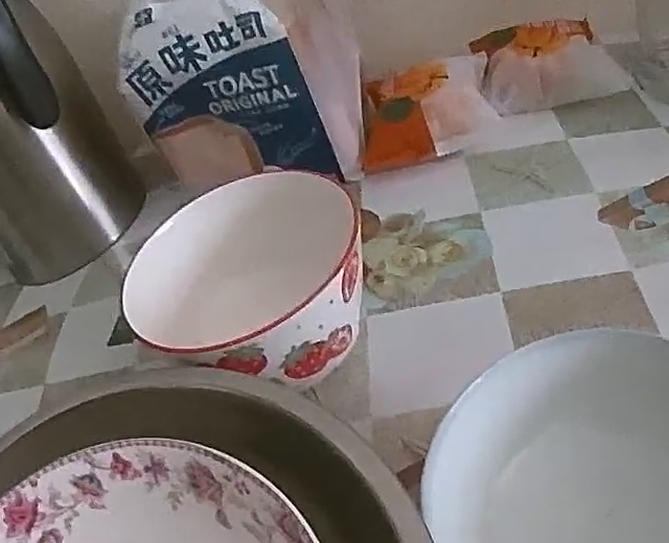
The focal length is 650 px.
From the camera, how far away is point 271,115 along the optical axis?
1.228 feet

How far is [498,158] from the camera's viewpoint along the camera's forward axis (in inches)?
15.23

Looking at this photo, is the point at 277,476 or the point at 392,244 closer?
the point at 277,476

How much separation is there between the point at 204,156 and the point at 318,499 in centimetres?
27.1

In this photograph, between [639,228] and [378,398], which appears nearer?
[378,398]

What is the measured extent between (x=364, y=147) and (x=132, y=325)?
19.6cm

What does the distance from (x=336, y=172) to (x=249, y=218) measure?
0.093 metres

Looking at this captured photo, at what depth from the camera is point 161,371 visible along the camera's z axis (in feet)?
0.804

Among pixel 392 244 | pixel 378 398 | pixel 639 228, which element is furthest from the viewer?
pixel 392 244

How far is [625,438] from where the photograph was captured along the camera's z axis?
201mm

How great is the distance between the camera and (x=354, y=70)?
1.315 ft

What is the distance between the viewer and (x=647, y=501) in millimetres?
188

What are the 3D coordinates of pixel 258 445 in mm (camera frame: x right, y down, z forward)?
(-26, 58, 210)

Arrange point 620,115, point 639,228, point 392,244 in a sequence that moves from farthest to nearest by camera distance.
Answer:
point 620,115 → point 392,244 → point 639,228

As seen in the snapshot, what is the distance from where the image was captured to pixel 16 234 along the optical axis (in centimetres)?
42.2

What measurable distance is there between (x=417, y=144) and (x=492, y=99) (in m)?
0.072

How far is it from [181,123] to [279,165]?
2.66 inches

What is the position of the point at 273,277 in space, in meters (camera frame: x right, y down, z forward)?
(-0.032, 0.003, 0.341)

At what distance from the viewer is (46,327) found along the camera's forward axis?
1.316 ft

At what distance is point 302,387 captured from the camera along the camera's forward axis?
0.287 m

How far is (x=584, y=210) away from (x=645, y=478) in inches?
6.95

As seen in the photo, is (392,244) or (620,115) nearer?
(392,244)

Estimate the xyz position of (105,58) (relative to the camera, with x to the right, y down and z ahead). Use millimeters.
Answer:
(-191, -186, 500)
